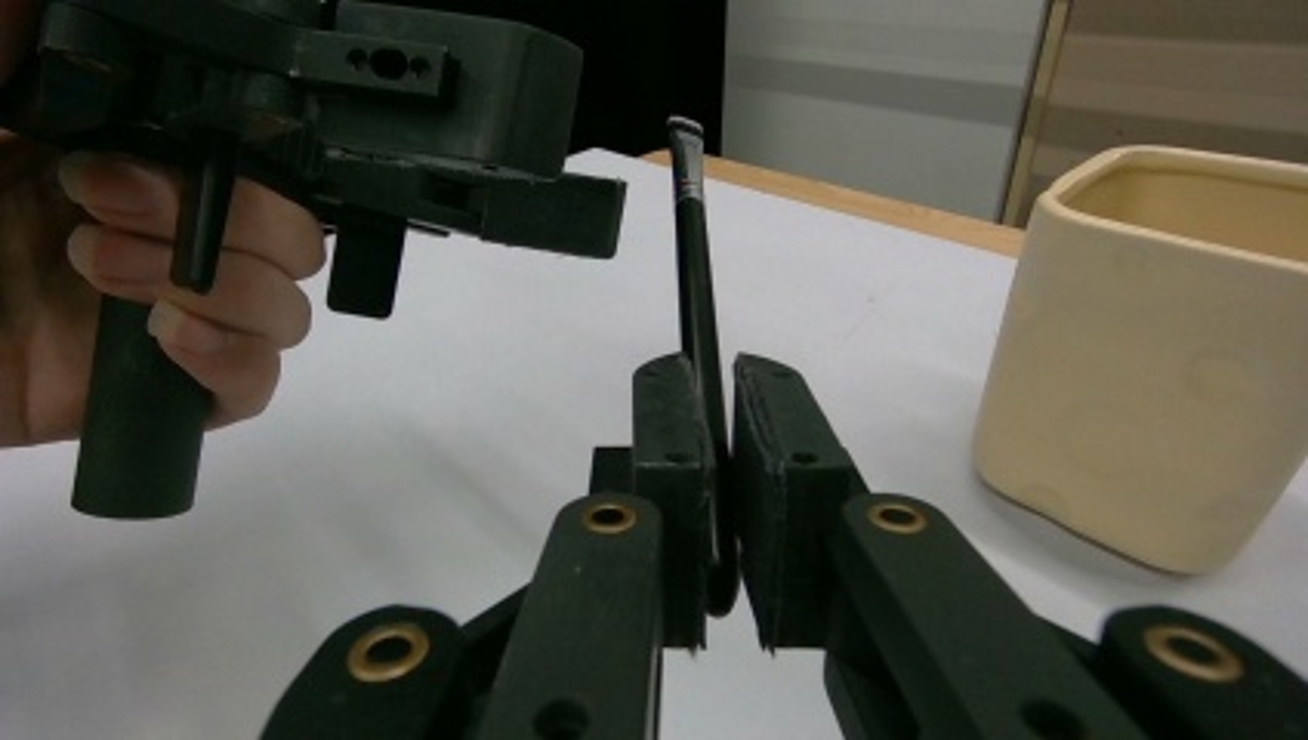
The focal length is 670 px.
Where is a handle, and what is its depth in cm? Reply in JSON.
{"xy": [146, 402], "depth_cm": 15.7}
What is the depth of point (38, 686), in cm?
20.4
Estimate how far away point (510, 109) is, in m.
0.10
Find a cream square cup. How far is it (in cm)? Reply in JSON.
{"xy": [1142, 439], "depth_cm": 19.1}
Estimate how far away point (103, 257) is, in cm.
14.0
